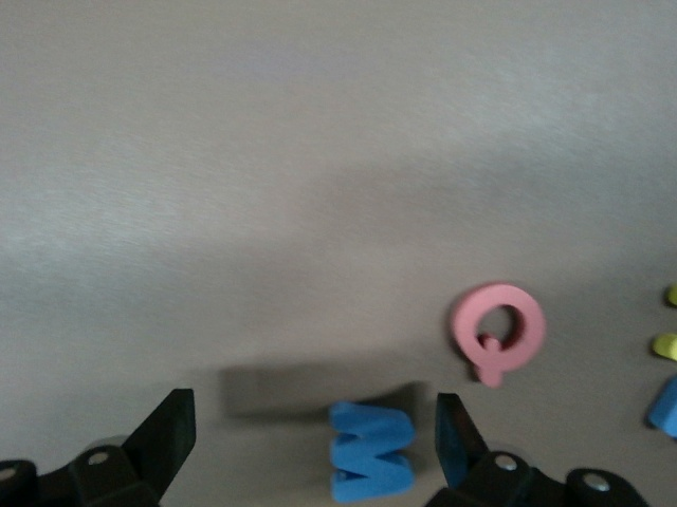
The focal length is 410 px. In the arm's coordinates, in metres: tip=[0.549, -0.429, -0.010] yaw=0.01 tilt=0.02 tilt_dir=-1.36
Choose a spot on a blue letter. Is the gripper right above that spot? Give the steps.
Blue letter: pixel (369, 452)
Where the gripper would land: (316, 412)
Gap right in the image ≈ 0.021 m
Gap up in the image ≈ -0.010 m
Image right, in the arm's axes = (cos(yaw), sin(yaw)) = (cos(0.01), sin(0.01)) = (1.000, 0.010)
Image up, in the arm's axes = (-sin(yaw), cos(yaw)) = (-0.010, 1.000)
Move = gap right × image right + gap up × image up = 0.021 × (1.000, 0.010) + (-0.010) × (-0.010, 1.000) = (0.021, -0.010) m
New position = tip + move = (0.549, -0.429) + (0.021, -0.010) = (0.570, -0.439) m
Length of the move = √(0.021² + (-0.010)²) = 0.023 m
Lined up (within 0.02 m)? 0.023 ≥ 0.02, so no
